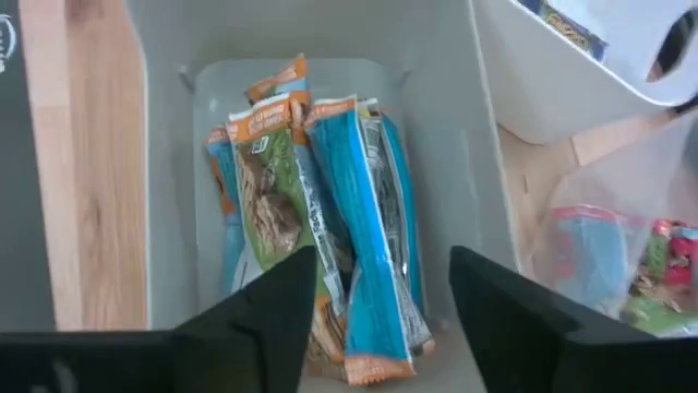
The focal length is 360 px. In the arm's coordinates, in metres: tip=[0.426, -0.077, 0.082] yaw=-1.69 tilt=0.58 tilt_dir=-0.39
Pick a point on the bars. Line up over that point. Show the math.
Bars: at (365, 219)
Where the gripper would land: (352, 262)
Error right in the picture ≈ 0.005 m
Error up in the picture ≈ 0.019 m
Picture right, in the arm's axes = (cos(yaw), sin(yaw)) = (cos(-1.69), sin(-1.69)) = (-0.119, -0.993)
Picture up, in the arm's axes = (-sin(yaw), cos(yaw)) = (0.993, -0.119)
Move = error right * picture right + error up * picture up = 0.005 * (-0.119, -0.993) + 0.019 * (0.993, -0.119) = (0.018, -0.007) m
Target = tip + move = (0.426, -0.077) + (0.018, -0.007) = (0.444, -0.084) m
Distance to move = sqrt(0.018^2 + (-0.007)^2) = 0.019 m
Lined up already (within 0.02 m)? 0.019 < 0.02, so yes
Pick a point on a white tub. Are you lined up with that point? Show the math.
White tub: at (567, 76)
Where the gripper would land: (352, 262)
Error right in the picture ≈ 0.107 m
Error up in the picture ≈ 0.091 m
Picture right, in the arm's axes = (cos(yaw), sin(yaw)) = (cos(-1.69), sin(-1.69)) = (-0.119, -0.993)
Picture up, in the arm's axes = (-sin(yaw), cos(yaw)) = (0.993, -0.119)
Move = error right * picture right + error up * picture up = 0.107 * (-0.119, -0.993) + 0.091 * (0.993, -0.119) = (0.078, -0.117) m
Target = tip + move = (0.426, -0.077) + (0.078, -0.117) = (0.504, -0.194) m
Distance to move = sqrt(0.078^2 + (-0.117)^2) = 0.141 m
Lined up (within 0.02 m)? 0.141 >= 0.02, so no
